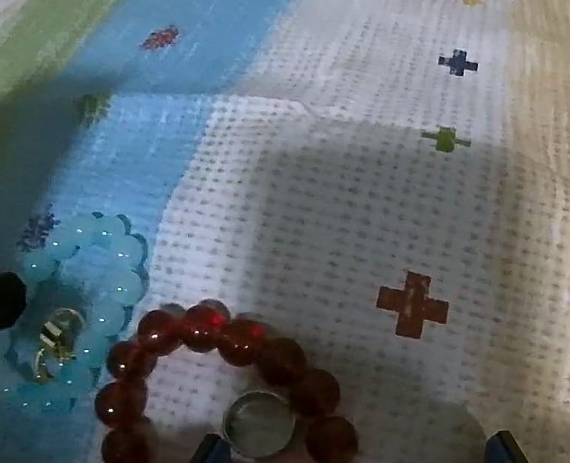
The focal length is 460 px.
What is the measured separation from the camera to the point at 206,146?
16.4 centimetres

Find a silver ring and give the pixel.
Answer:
[259,424]

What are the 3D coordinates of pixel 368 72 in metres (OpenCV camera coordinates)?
(0.030, -0.064, 0.175)

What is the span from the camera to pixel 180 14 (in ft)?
0.729

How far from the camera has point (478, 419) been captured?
105 millimetres

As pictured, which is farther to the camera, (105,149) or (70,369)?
(105,149)

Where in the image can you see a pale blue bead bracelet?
(120, 250)

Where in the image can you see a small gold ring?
(57, 329)

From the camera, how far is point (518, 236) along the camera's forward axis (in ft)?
0.420

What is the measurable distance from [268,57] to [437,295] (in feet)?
0.405

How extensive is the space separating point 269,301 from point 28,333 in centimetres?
8.9

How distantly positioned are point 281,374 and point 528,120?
128 millimetres

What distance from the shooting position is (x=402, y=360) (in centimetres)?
11.6

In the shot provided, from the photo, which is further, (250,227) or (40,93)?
(40,93)

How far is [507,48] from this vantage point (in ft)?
0.584

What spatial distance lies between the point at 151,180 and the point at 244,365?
3.02 inches

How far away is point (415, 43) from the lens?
0.183 metres

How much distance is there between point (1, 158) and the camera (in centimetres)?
19.0

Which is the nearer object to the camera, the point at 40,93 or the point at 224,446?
the point at 224,446

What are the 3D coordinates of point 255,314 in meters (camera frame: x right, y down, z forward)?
(-0.009, 0.023, 0.129)

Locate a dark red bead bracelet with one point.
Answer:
(285, 359)
